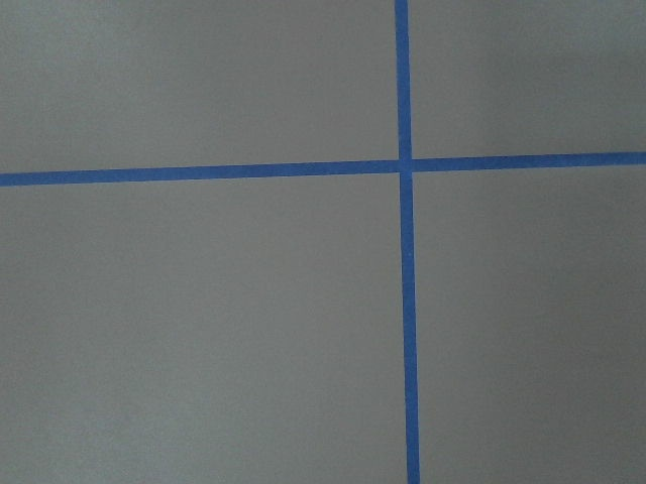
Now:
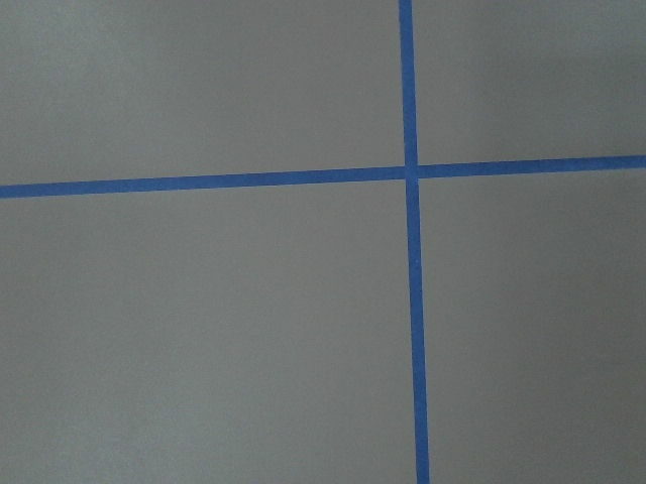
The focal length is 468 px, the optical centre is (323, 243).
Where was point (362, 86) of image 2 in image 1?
[358, 79]
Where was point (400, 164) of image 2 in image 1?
[394, 158]
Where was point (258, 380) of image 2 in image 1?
[251, 371]
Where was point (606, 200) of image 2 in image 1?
[598, 196]
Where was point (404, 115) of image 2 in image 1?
[398, 109]
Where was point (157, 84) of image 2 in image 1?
[153, 74]
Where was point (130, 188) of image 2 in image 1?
[125, 178]
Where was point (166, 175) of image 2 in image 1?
[160, 166]
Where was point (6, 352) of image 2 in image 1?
[0, 340]
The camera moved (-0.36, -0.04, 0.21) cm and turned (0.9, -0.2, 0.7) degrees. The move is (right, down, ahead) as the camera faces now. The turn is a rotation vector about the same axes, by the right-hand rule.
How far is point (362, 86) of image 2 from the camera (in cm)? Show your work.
Match in image 1: (358, 79)
Lens distortion: small
With the camera's turn undone = (358, 79) rotated by (-0.9, 0.2, -0.7) degrees = (357, 87)
Disparity in x = 357 − 362 = -5 px, too small to triangulate
Depth ≈ 35.7 cm
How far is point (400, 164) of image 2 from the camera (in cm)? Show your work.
Match in image 1: (394, 158)
Lens distortion: small
With the camera's turn undone = (394, 158) rotated by (-0.9, 0.2, -0.7) degrees = (394, 165)
Disparity in x = 394 − 400 = -6 px, too small to triangulate
Depth ≈ 35.8 cm
